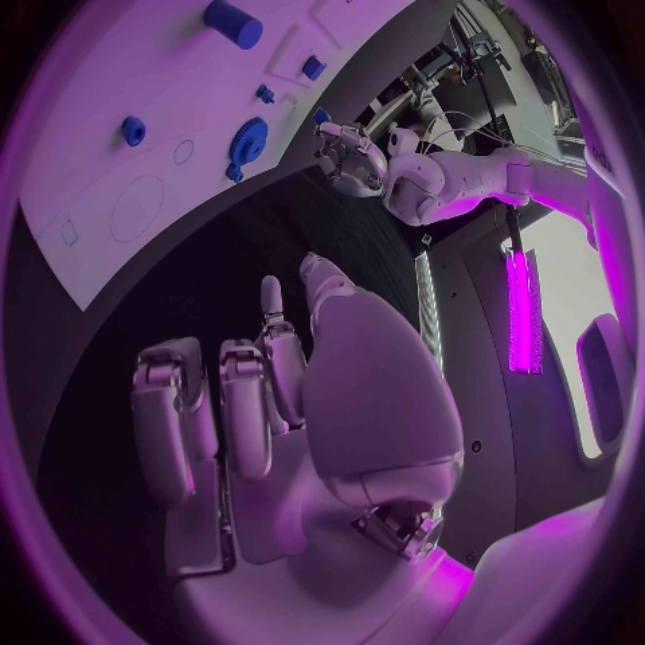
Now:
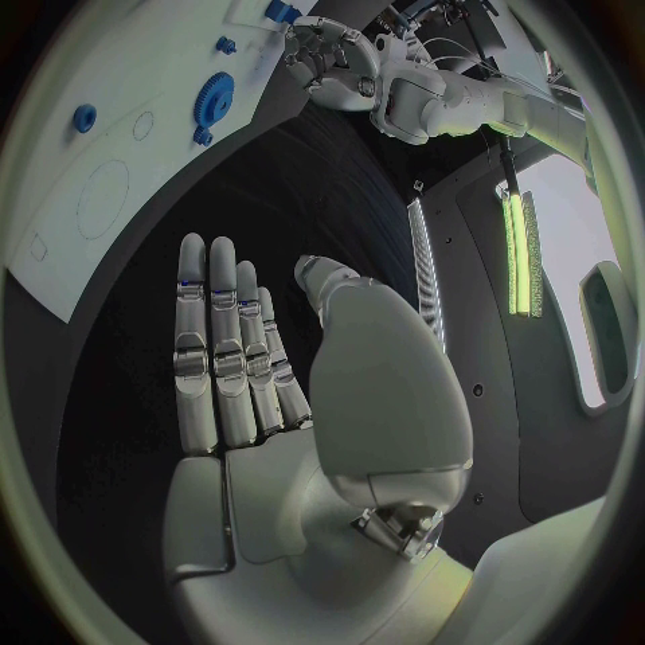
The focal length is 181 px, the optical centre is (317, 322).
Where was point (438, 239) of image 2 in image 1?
[443, 293]
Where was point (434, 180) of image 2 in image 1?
[442, 235]
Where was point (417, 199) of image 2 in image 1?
[424, 252]
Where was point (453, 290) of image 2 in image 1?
[455, 344]
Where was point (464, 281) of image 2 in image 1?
[466, 336]
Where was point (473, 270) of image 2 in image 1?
[476, 325]
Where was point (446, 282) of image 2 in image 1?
[450, 336]
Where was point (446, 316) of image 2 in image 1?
[447, 370]
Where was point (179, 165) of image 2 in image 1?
[210, 194]
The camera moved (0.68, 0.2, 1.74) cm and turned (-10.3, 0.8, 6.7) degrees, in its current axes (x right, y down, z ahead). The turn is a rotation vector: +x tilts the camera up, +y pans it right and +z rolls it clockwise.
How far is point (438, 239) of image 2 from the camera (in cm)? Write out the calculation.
Same point in image 1: (443, 293)
Lens distortion: too large to triangulate
Estimated depth ≈ 196.7 cm
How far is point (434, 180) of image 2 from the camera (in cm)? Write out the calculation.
Same point in image 1: (442, 235)
Lens distortion: too large to triangulate
Estimated depth ≈ 215.7 cm
